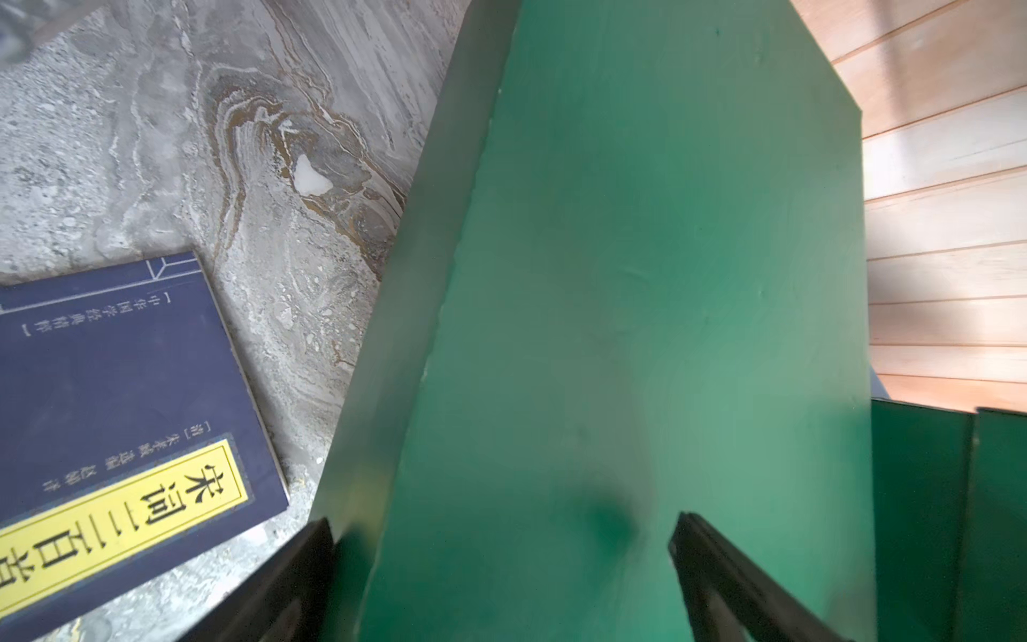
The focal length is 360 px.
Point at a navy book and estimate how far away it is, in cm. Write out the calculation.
Location: (140, 471)
Opposite edges: (86, 271), (146, 580)
Apparent size = sqrt((146 - 86)^2 + (580 - 271)^2) = 315 px
True size: about 13.2 cm
Depth = focal length * true size / apparent size = 360 * 13.2 / 315 = 15.1 cm
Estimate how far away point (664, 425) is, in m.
0.10
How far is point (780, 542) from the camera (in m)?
0.13
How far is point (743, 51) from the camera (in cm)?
14.5
